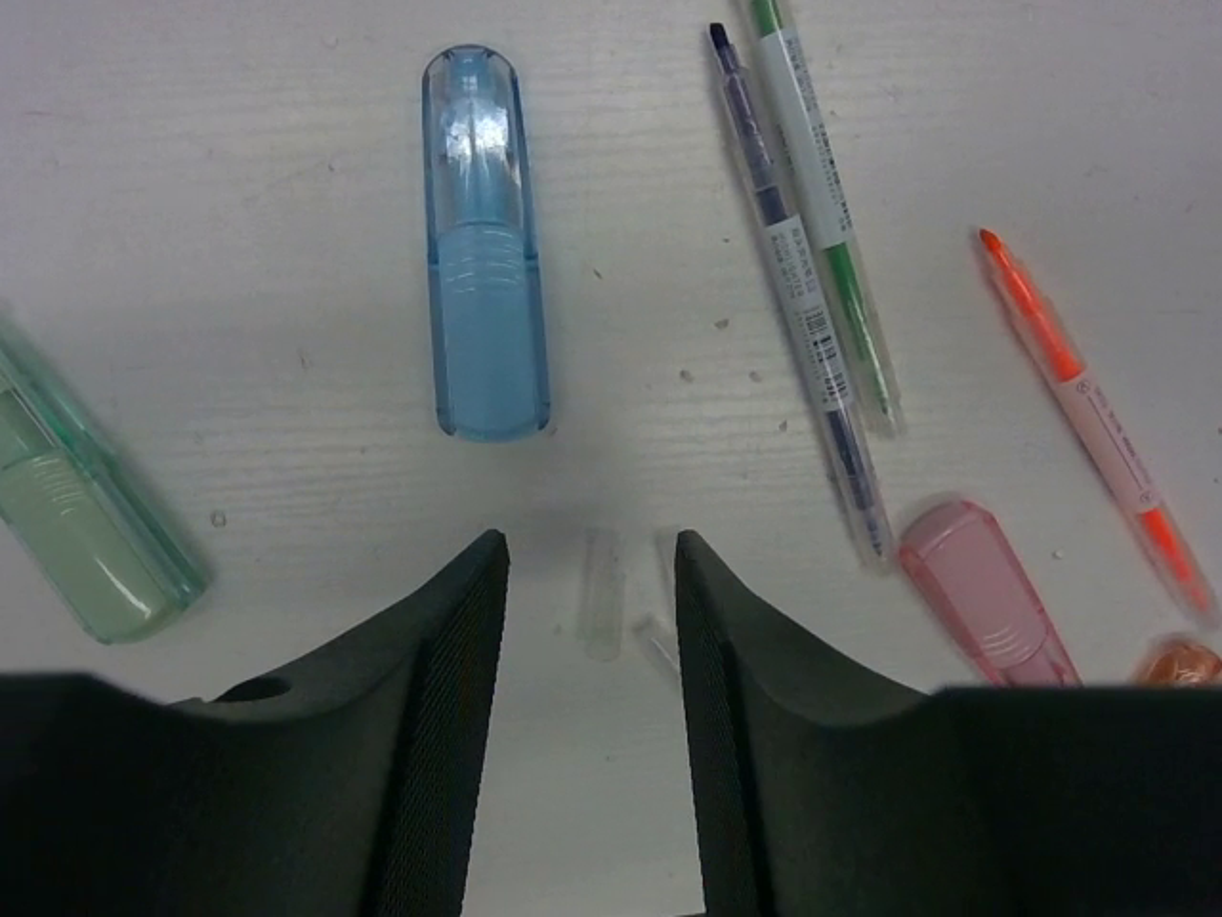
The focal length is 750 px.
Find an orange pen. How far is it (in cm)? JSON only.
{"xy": [1083, 402], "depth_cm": 20.1}
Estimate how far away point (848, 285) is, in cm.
18.2
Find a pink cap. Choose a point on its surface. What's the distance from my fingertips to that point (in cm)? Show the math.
Where the fingertips would meet: pixel (581, 587), depth ≈ 14.8 cm
Pink cap: pixel (957, 554), depth ≈ 20.2 cm
Ahead = object depth - fingertip depth = 20.2 - 14.8 = 5.4 cm
Right of the fingertips ≈ 9.9 cm
Down from the fingertips ≈ 0.0 cm
Distance = sqrt(ahead^2 + right^2 + down^2) = sqrt(5.4^2 + 9.9^2 + 0.0^2) = 11.3 cm
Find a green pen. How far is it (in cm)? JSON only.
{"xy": [783, 62], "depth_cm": 16.7}
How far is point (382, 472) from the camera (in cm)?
18.6
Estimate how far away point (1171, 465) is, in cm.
21.1
